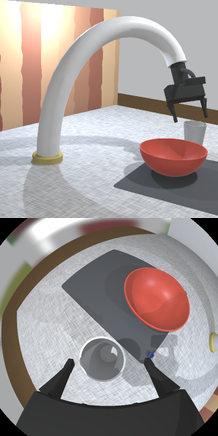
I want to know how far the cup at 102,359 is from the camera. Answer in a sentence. I'd estimate 21.2 centimeters.
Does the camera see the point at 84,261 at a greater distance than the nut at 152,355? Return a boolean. true
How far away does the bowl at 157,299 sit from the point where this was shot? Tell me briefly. Looks like 22.9 centimeters.
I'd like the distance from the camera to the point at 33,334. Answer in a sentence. Its depth is about 26.2 centimeters.
